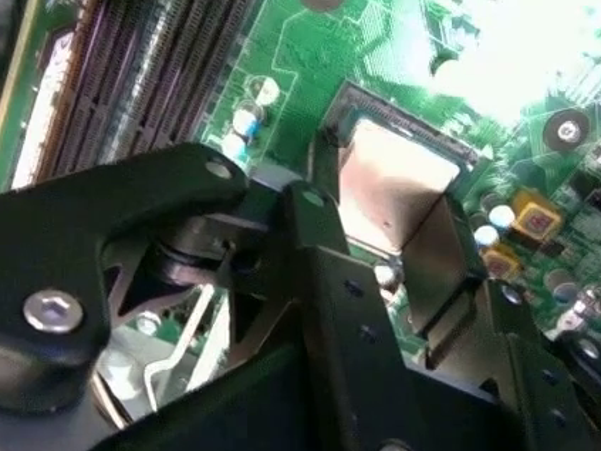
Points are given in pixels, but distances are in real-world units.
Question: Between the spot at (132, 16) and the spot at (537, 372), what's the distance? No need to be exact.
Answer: ~5 inches.

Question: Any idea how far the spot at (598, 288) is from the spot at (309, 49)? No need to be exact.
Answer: ~5 inches.

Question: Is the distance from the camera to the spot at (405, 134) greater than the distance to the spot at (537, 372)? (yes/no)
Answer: Yes.

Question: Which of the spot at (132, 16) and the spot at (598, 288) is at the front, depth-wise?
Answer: The spot at (132, 16).

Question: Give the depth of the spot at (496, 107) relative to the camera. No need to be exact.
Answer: ~6 inches.

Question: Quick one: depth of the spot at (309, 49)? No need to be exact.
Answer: ~6 inches.

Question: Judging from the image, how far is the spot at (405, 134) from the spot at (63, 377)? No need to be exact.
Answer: ~4 inches.

